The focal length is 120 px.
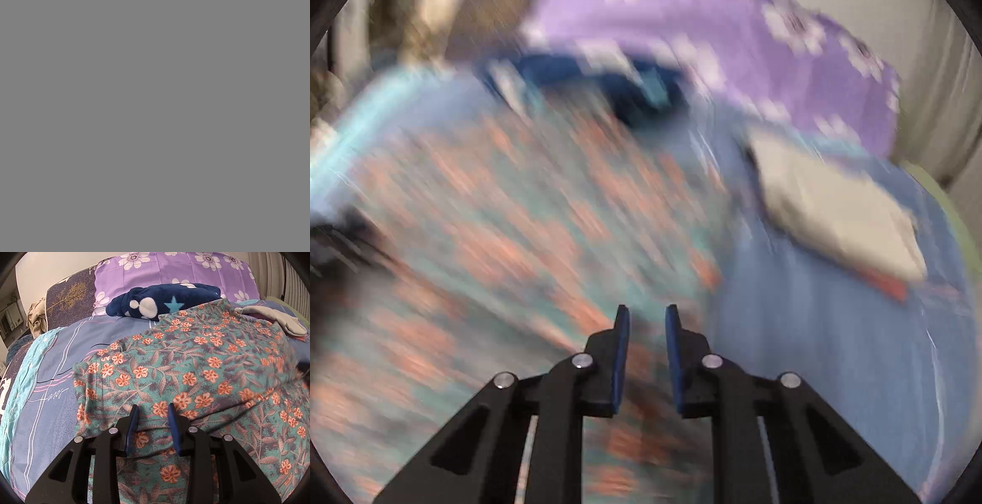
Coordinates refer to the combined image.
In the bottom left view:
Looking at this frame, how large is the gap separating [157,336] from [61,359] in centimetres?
32.2

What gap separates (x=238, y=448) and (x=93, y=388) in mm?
165

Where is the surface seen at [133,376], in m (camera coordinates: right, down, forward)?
(-0.025, -0.003, 0.148)

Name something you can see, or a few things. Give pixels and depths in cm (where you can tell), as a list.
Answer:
- floral garment (194, 372): 13.6 cm
- purple flowered pillow (174, 269)
- bed sheet (58, 352): 31.8 cm
- navy star-patterned fleece (164, 302): 28.2 cm

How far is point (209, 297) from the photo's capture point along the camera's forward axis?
0.770 ft

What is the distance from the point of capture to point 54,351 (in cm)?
31.9

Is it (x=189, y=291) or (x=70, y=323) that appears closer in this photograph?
(x=189, y=291)

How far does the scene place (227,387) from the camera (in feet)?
0.384

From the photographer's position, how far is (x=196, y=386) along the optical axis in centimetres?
12.5

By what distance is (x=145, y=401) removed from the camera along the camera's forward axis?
124 mm

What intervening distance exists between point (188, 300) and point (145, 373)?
249 mm

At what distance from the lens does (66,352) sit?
322 millimetres

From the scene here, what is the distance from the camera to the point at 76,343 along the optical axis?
1.122 feet

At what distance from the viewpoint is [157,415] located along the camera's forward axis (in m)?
0.113

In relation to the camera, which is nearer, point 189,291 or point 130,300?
point 189,291

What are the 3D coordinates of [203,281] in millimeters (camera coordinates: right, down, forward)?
(386, -743, 625)

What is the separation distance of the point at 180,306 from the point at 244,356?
8.42 inches

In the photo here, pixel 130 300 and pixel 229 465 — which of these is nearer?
pixel 229 465
